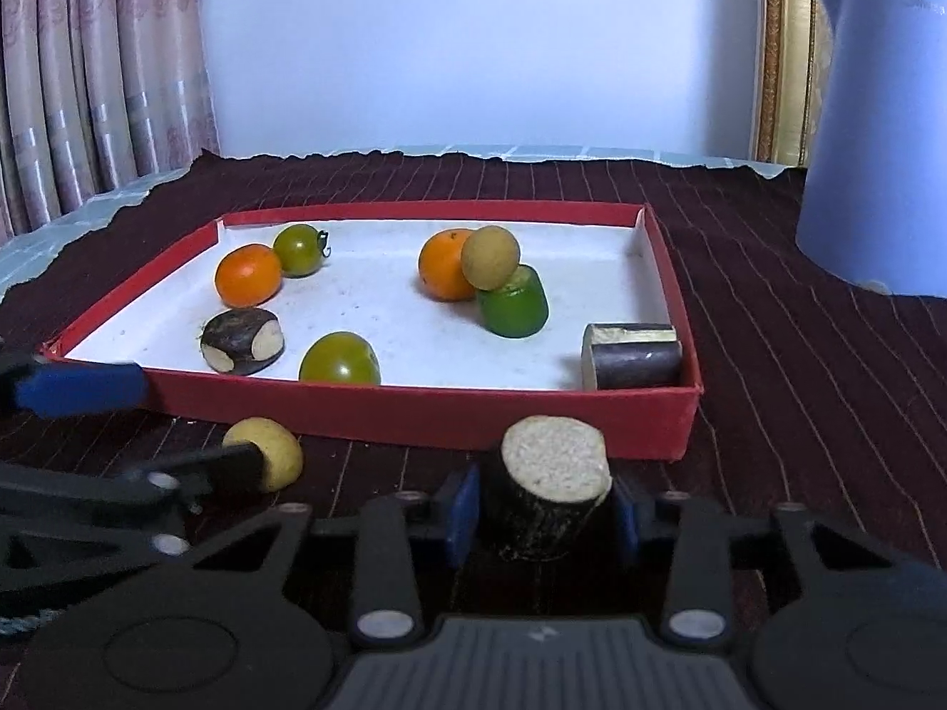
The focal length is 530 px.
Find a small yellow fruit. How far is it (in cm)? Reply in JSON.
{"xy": [490, 255], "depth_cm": 23.3}
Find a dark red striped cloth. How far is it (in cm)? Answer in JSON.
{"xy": [898, 416], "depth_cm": 19.8}
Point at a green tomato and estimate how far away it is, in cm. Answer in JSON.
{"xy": [336, 358], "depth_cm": 19.4}
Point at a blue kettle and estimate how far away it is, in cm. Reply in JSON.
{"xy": [902, 204], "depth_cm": 27.4}
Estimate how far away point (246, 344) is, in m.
0.223
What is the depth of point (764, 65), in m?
0.620
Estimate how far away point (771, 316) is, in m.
0.274
